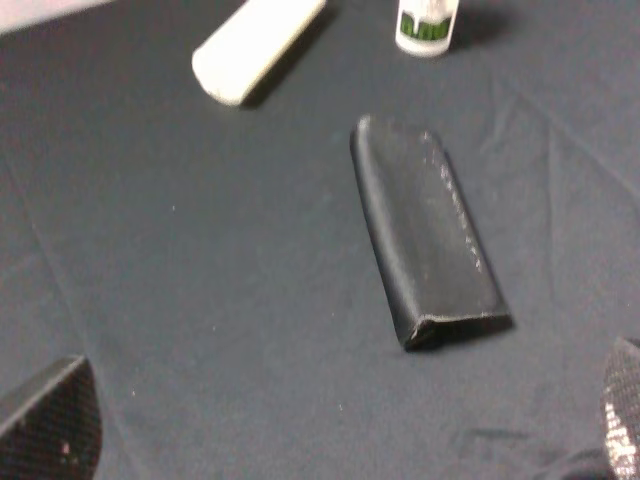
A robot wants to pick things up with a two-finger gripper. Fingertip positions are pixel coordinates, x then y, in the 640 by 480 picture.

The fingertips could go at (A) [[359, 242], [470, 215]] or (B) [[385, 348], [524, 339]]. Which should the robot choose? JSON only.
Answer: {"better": "A", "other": "slips"}

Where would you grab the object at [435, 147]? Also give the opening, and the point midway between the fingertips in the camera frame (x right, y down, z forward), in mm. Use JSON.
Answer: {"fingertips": [[356, 239], [474, 220]], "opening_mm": 90, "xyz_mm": [71, -5, 447]}

